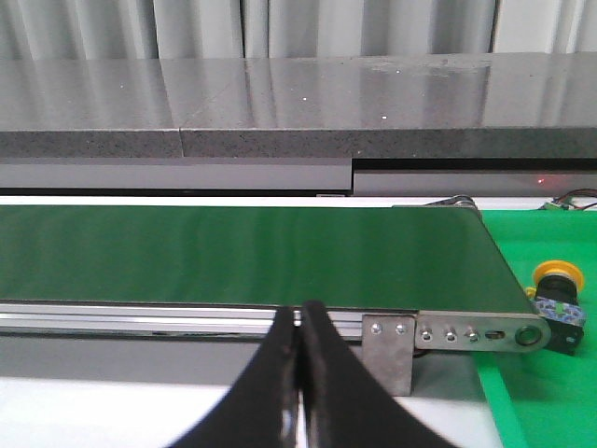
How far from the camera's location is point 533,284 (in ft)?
1.401

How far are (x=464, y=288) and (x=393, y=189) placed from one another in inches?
11.83

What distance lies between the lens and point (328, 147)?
1.878ft

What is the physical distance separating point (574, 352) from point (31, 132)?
0.647 metres

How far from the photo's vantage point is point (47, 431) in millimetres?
310

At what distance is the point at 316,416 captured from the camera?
3.00 inches

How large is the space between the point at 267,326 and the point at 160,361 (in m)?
0.112

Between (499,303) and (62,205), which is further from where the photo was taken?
(62,205)

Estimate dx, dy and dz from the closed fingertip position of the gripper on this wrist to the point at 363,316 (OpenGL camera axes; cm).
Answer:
(3.9, -3.5, -18.1)

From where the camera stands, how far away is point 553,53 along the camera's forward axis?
3.331 feet

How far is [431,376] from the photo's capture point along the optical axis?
338 millimetres

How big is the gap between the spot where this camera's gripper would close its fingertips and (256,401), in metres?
0.045

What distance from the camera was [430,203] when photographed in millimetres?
567

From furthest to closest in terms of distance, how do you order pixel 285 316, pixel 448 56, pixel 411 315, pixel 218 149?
pixel 448 56 > pixel 218 149 > pixel 411 315 > pixel 285 316

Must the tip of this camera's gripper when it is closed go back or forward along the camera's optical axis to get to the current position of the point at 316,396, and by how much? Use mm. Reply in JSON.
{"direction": "back", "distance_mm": 39}

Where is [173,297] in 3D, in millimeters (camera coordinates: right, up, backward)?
(-90, -58, -321)

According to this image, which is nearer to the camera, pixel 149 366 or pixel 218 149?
pixel 149 366

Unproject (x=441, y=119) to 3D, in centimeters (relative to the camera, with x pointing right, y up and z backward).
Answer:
(17.8, 12.0, -58.3)

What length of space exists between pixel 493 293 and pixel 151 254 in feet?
0.854

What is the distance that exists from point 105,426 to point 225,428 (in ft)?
0.978

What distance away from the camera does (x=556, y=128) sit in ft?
1.764

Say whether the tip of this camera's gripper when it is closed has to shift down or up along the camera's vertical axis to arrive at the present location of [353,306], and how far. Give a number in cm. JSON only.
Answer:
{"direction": "down", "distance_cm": 2.9}

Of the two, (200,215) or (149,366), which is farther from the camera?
(200,215)

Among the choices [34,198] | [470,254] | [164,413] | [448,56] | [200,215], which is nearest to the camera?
[164,413]

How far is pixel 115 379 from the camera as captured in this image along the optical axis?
35.0cm

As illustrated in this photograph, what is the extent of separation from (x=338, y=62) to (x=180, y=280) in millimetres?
791

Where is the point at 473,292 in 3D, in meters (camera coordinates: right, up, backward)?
(0.116, -0.053, -0.312)
